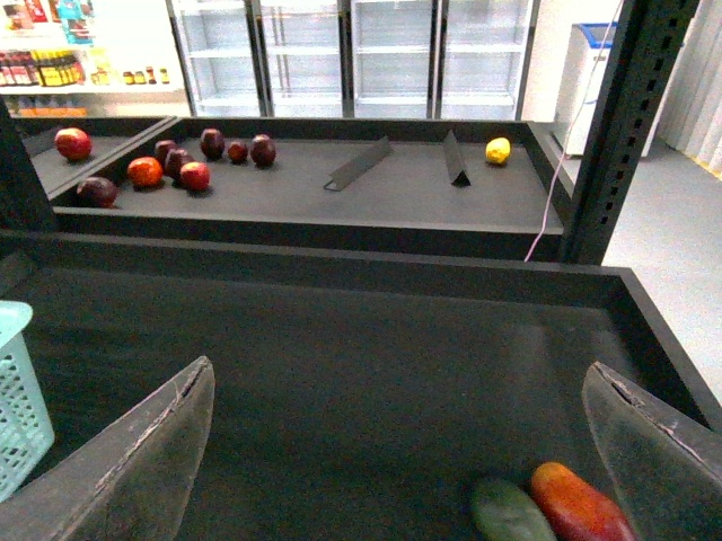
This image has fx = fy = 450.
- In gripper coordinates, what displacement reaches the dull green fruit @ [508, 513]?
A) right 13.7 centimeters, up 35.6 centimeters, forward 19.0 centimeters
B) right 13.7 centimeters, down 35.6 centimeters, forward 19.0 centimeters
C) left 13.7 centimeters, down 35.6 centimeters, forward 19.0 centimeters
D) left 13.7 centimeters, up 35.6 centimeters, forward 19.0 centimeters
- B) right 13.7 centimeters, down 35.6 centimeters, forward 19.0 centimeters
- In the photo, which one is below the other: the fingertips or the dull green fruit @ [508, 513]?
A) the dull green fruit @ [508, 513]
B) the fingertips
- A) the dull green fruit @ [508, 513]
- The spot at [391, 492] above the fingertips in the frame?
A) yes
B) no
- B) no
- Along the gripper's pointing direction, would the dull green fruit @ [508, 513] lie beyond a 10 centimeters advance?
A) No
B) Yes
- B) Yes
